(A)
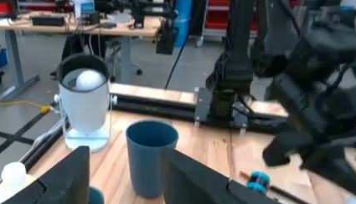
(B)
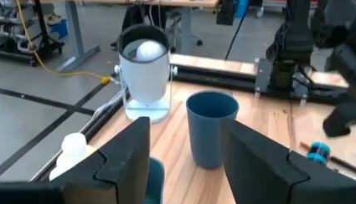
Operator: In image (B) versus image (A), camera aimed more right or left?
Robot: left
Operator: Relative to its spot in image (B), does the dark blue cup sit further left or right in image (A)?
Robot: left
